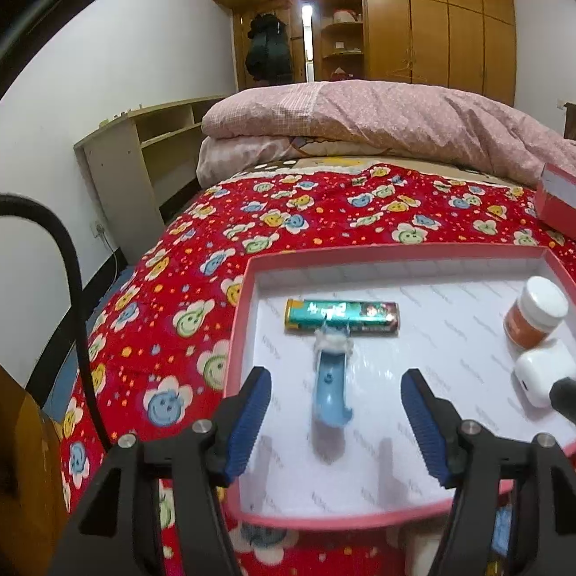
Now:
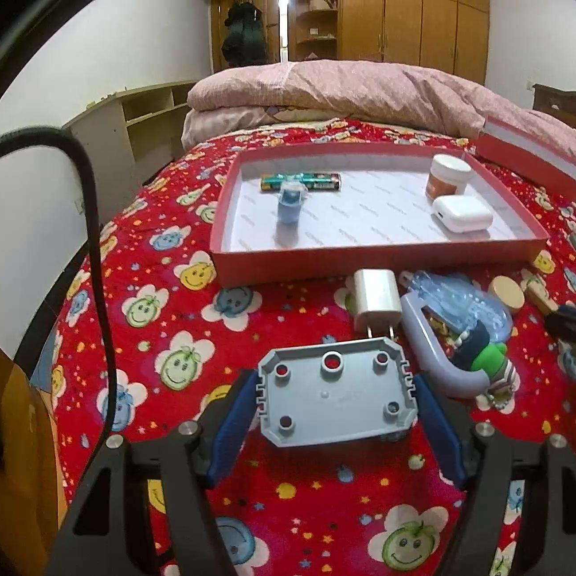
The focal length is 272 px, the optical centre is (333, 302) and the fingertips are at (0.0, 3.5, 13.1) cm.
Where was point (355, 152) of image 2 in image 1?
[418, 258]
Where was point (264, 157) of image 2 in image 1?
[288, 264]
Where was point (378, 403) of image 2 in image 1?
out of view
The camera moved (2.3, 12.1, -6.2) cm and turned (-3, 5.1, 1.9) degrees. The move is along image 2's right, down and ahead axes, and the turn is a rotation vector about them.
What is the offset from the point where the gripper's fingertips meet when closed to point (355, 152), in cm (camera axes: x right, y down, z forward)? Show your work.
Same point in image 1: (418, 258)
Lens distortion: too large to triangulate
Estimated depth ≈ 27.3 cm
Right of the camera ≈ 2.5 cm
Down from the camera ≈ -17.0 cm
Offset = (right, down, depth) - fingertips = (2.5, -17.0, 27.3) - (0.0, 3.5, 13.1) = (2.5, -20.5, 14.2) cm
Between the fingers? no
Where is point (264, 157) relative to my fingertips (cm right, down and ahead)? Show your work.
Same point in image 1: (288, 264)
Lens distortion: too large to triangulate
Estimated depth ≈ 26.0 cm
Right of the camera ≈ -7.6 cm
Down from the camera ≈ -15.9 cm
Offset = (right, down, depth) - fingertips = (-7.6, -15.9, 26.0) - (0.0, 3.5, 13.1) = (-7.6, -19.4, 12.9) cm
Between the fingers? no
